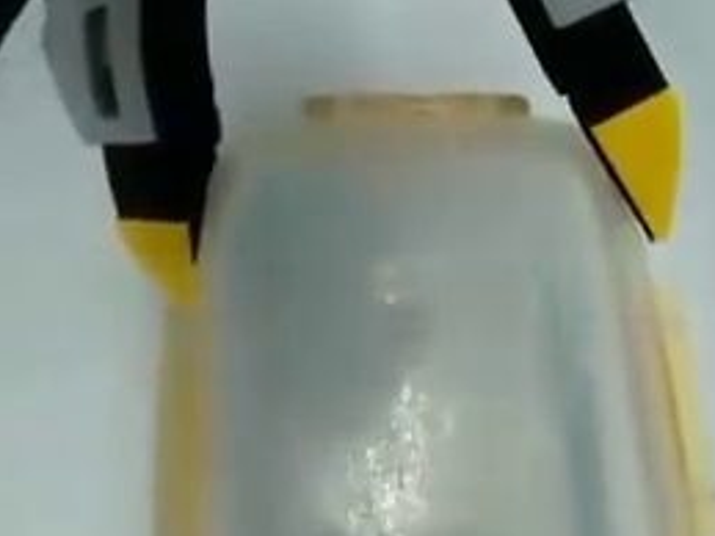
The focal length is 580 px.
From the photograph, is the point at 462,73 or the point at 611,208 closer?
the point at 611,208

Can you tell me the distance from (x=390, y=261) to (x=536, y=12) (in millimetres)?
81

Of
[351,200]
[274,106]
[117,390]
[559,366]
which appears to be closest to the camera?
[559,366]

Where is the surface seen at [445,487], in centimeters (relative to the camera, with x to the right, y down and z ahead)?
(2.1, 5.4, 13.6)

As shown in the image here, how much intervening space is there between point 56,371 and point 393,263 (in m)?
0.135

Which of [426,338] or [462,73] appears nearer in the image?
[426,338]

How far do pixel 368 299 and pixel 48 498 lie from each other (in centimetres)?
13.4

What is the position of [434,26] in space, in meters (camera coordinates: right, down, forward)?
(0.036, -0.127, 0.285)

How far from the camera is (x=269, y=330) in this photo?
0.514 feet

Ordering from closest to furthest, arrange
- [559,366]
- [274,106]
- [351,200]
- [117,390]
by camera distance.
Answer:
[559,366] < [351,200] < [117,390] < [274,106]

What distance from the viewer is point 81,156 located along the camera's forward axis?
0.253m

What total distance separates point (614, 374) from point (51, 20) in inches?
6.54

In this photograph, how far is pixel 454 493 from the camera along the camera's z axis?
0.444ft

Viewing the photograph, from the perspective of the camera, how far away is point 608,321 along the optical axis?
0.149 m

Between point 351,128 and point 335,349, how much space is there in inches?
2.74

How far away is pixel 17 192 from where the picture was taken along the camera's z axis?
0.247 metres

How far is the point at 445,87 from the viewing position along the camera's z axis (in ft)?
0.853

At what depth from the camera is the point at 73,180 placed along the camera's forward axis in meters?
0.245

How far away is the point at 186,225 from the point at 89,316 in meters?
0.089

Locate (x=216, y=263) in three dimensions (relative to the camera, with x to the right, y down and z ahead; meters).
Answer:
(-0.039, -0.002, 0.160)

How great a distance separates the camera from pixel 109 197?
0.238 meters

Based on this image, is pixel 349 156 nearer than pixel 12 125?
Yes

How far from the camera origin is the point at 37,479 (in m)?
0.179
